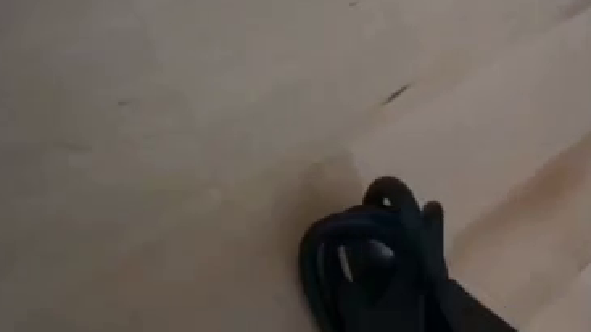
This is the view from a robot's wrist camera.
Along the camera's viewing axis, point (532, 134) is 165 mm out.
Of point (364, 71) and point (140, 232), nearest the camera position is point (140, 232).
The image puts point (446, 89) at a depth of 145 mm.
